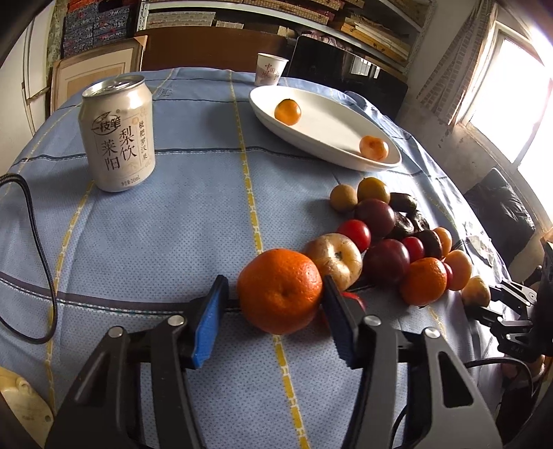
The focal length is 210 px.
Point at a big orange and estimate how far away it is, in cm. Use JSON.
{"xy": [279, 287], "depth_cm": 9.7}
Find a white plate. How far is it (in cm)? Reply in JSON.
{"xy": [329, 131], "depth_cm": 32.1}
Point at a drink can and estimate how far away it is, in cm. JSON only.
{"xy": [116, 125], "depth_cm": 10.3}
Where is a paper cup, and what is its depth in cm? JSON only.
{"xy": [271, 66], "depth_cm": 37.2}
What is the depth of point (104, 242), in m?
0.12
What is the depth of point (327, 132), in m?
0.32
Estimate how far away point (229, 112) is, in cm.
28.2
